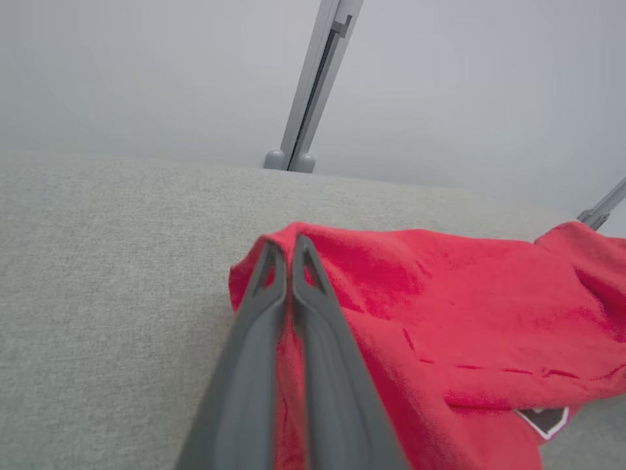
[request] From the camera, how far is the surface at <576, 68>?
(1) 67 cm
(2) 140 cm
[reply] 1
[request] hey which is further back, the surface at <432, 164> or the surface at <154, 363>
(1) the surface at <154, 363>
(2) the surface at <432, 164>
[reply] 2
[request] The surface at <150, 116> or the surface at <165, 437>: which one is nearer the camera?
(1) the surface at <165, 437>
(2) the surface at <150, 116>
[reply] 1
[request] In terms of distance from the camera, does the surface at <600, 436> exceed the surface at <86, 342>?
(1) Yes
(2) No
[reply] 1
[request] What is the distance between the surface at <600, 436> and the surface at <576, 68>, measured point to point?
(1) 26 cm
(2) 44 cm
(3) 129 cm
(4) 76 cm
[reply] 4
